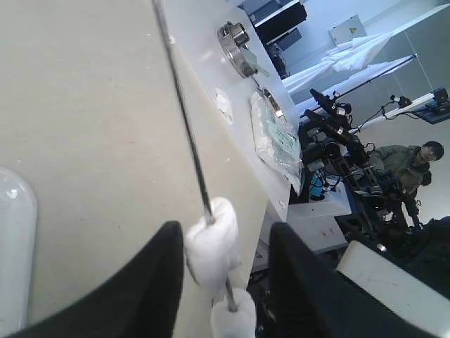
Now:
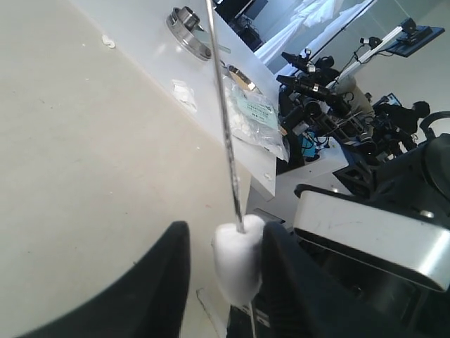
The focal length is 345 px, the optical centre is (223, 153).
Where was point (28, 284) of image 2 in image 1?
[76, 251]
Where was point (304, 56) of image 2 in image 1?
[331, 98]
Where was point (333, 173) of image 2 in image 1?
[335, 217]
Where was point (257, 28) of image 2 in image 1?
[285, 59]
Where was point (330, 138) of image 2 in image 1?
[340, 182]
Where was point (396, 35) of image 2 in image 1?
[426, 101]
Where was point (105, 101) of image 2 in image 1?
[159, 93]
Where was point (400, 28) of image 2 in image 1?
[432, 95]
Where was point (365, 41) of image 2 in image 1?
[396, 99]
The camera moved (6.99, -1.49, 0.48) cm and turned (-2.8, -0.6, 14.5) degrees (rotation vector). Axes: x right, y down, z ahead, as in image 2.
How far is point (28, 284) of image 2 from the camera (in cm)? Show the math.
In image 1: (76, 251)
Lens distortion: small
Without the rotation = (76, 251) rotated by (2.8, 0.6, -14.5) degrees = (109, 265)
Shift in x = 109 - 28 = 81 px
Pixels from centre = 109 - 223 = -114 px
Depth = (focal length × move right - pixels from centre × move ahead) / shift = (345 × 6.99 - (-114) × 0.48) / 81 = (2411.55 - (-54.72)) / 81 = 2466.27 / 81 = 30.4 cm
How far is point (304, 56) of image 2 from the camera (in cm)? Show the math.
In image 1: (331, 98)
Lens distortion: small
Without the rotation = (331, 98) rotated by (2.8, 0.6, -14.5) degrees = (317, 54)
Shift in x = 317 - 304 = 13 px
Pixels from centre = 317 - 223 = 94 px
Depth = (focal length × move right - pixels from centre × move ahead) / shift = (345 × 6.99 - 94 × 0.48) / 13 = (2411.55 - 45.12) / 13 = 2366.43 / 13 = 182.0 cm
